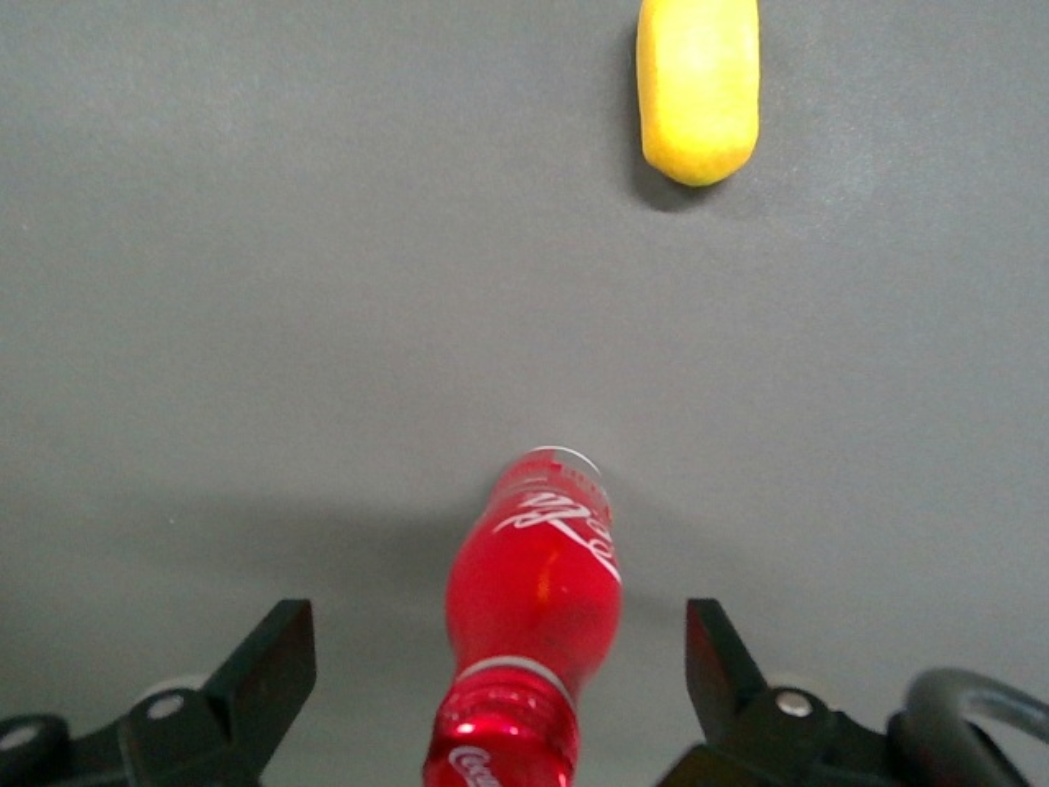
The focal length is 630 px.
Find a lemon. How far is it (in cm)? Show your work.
Location: (697, 45)
Endpoints: (638, 92), (758, 92)
Apparent span = 758 - 638 = 120 px
Physical span ≈ 4.5 cm
Depth = focal length * physical span / apparent span = 630 * 4.5 / 120 = 23.6 cm
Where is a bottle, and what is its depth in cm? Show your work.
Location: (533, 602)
Endpoints: (446, 610), (613, 633)
Apparent span = sqrt((613 - 446)^2 + (633 - 610)^2) = 169 px
Physical span ≈ 4.2 cm
Depth = focal length * physical span / apparent span = 630 * 4.2 / 169 = 15.7 cm
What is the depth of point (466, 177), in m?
0.28
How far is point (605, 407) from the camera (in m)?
0.29
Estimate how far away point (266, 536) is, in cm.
30.0
